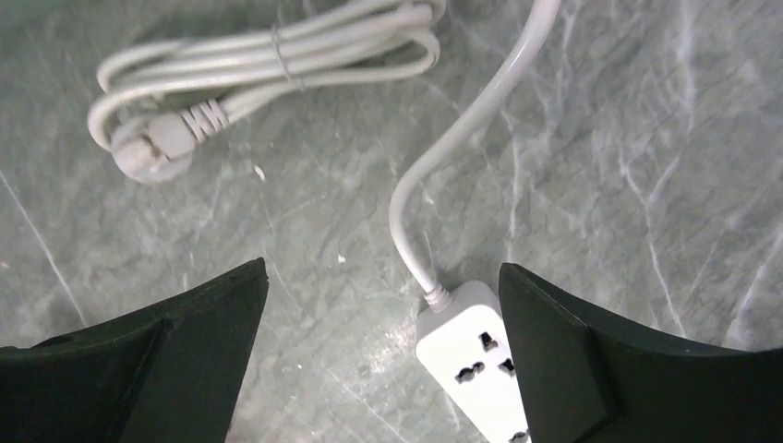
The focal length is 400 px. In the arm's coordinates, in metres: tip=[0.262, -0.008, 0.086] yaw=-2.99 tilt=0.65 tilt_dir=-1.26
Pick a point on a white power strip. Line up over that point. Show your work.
White power strip: at (463, 353)
Going straight down, the gripper lands at: (406, 221)
Offset right in the image ≈ 0.034 m
Offset up in the image ≈ -0.064 m
Image right, in the arm's axes = (cos(yaw), sin(yaw)) = (cos(-2.99), sin(-2.99)) = (-0.989, -0.151)
Image up, in the arm's axes = (-sin(yaw), cos(yaw)) = (0.151, -0.989)
Move = offset right × image right + offset up × image up = 0.034 × (-0.989, -0.151) + (-0.064) × (0.151, -0.989) = (-0.043, 0.058) m
Goal = tip + move = (0.262, -0.008) + (-0.043, 0.058) = (0.219, 0.050) m
Length of the move = √((-0.043)² + 0.058²) = 0.072 m
Lined up before moving (within 0.02 m)? 0.072 ≥ 0.02, so no
